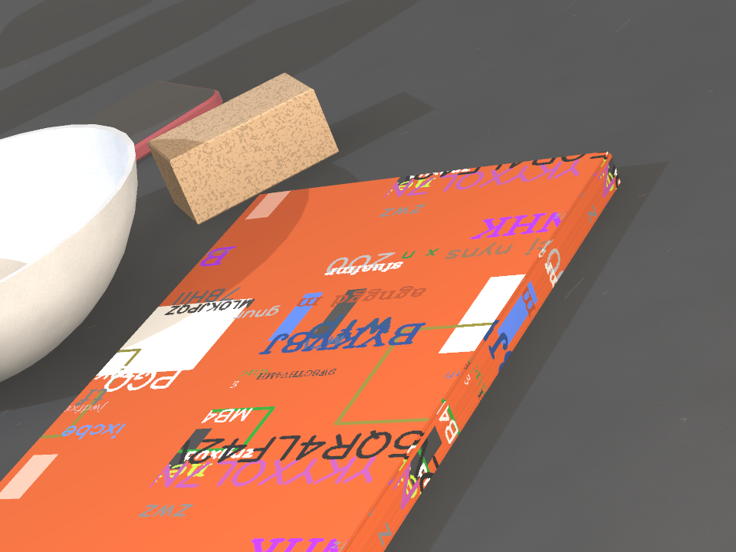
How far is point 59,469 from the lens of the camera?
70.0 cm

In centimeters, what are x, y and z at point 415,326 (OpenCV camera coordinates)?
(1.7, 1.8, 69.7)

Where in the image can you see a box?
(243, 147)

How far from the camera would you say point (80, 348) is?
0.82 m

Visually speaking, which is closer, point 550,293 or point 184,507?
point 184,507

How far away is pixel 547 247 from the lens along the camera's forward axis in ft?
2.35

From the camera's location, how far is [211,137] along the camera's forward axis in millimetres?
884

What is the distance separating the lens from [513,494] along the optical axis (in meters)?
0.61

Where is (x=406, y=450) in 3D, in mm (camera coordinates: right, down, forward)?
(12, 56, 625)

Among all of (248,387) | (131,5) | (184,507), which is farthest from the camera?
(131,5)

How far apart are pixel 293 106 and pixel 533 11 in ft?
0.51

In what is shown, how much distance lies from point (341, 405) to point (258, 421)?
3.2 cm

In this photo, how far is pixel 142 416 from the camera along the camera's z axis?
0.71 metres

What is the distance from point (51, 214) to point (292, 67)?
0.19 m

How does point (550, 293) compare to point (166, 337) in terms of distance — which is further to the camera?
point (166, 337)

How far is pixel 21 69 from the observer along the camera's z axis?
1221mm

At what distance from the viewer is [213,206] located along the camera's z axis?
892 millimetres

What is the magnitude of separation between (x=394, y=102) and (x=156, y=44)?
0.890 ft
